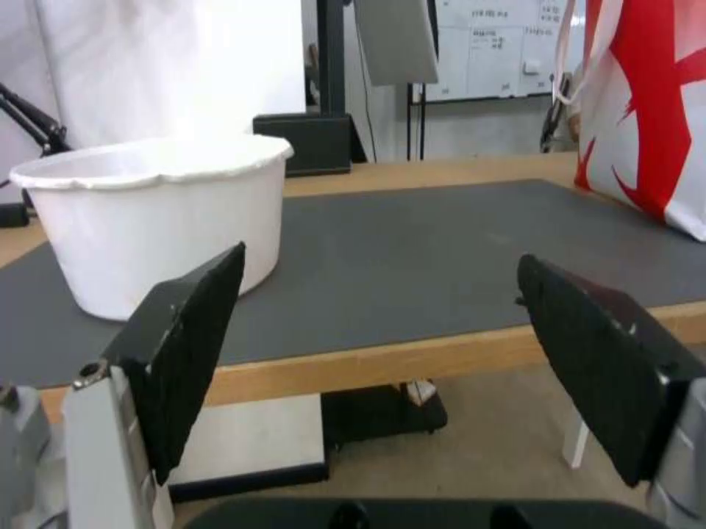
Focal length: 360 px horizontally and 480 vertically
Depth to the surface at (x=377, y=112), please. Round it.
It's about 307 centimetres away.
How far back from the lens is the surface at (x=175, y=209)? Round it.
It's about 27 centimetres away.
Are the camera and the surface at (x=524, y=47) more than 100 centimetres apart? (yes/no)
Yes.
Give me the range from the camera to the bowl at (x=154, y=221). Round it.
I'd say 27 centimetres.
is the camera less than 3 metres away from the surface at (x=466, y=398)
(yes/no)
Yes.
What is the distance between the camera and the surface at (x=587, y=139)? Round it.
Somewhere near 55 centimetres.
